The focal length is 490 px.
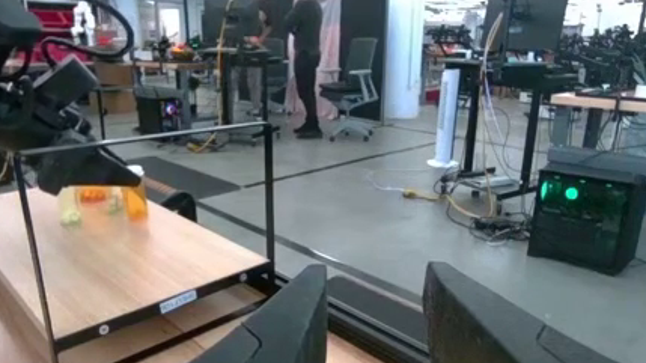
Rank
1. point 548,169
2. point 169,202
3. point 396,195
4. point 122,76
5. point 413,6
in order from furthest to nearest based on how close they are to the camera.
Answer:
1. point 413,6
2. point 122,76
3. point 396,195
4. point 548,169
5. point 169,202

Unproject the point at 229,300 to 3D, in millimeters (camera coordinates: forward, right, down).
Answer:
(480, -92, 118)

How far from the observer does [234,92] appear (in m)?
4.477

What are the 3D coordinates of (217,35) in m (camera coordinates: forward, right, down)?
(4.240, -0.897, -1.241)

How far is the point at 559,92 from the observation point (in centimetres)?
281.8

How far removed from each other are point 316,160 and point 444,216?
64.18 inches

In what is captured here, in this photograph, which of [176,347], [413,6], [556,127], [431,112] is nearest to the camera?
[176,347]

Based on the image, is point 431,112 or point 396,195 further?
point 431,112

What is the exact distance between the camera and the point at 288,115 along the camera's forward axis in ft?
17.302

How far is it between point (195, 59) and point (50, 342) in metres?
4.329

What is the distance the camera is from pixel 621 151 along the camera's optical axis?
282.7cm

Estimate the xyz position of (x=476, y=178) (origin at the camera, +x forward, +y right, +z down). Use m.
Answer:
(3.564, 1.122, -0.019)

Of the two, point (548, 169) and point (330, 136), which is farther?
point (330, 136)

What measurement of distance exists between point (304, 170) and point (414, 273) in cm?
200.2

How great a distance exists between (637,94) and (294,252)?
186.9 centimetres

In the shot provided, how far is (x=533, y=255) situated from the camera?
8.790ft

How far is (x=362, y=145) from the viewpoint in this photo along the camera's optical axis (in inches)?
199.72

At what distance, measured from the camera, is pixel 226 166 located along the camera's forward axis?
4.112 metres

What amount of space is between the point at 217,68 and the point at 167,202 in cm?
372.6

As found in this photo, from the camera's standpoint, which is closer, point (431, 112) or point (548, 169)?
point (548, 169)

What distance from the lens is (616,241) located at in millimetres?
2387

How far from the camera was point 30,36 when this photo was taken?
1.423ft

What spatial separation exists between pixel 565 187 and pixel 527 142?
2.933 ft
